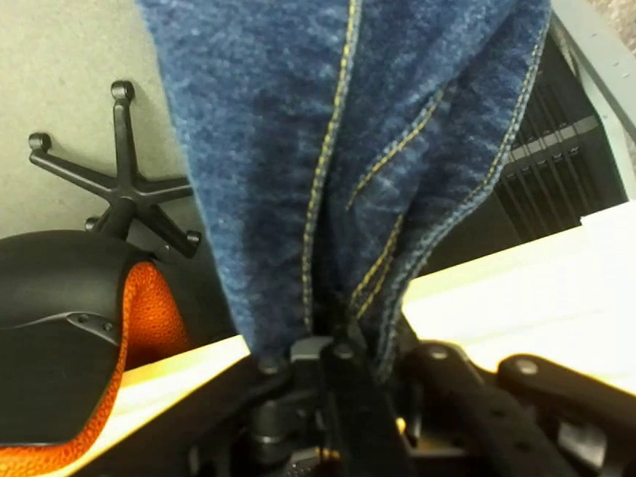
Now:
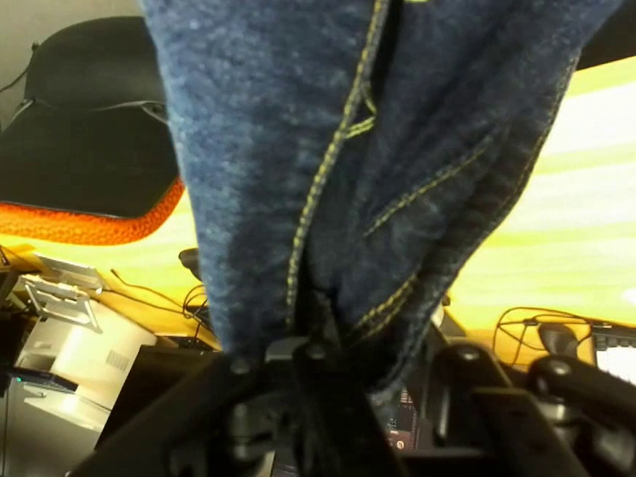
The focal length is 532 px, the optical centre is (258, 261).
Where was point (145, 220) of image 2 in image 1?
[77, 442]
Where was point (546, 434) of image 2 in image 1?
on the gripper
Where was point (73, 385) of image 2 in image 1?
out of view
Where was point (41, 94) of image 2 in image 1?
out of view
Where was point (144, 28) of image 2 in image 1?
[65, 242]
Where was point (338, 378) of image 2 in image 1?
on the gripper
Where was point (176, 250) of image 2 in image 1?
hidden
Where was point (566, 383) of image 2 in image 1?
on the gripper
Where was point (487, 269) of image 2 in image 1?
hidden
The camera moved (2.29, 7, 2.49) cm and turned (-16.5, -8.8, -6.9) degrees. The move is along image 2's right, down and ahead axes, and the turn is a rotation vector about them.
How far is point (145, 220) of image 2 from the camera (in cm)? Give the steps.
Match in image 1: (77, 442)
Lens distortion: small
Without the rotation = (77, 442) rotated by (16.5, 8.8, 6.9) degrees = (161, 263)
Shift in y = 263 - 220 = 43 px
Pixels from centre = 263 - 261 = 2 px
Depth = (focal length × move down - pixels from centre × move ahead) / shift = (532 × 7 - 2 × 2.49) / 43 = (3724 - 4.98) / 43 = 3719.02 / 43 = 86.5 cm
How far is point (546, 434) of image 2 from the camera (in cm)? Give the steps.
Match in image 1: it moves with the camera, so can't triangulate
Depth by eye ≈ 9.1 cm
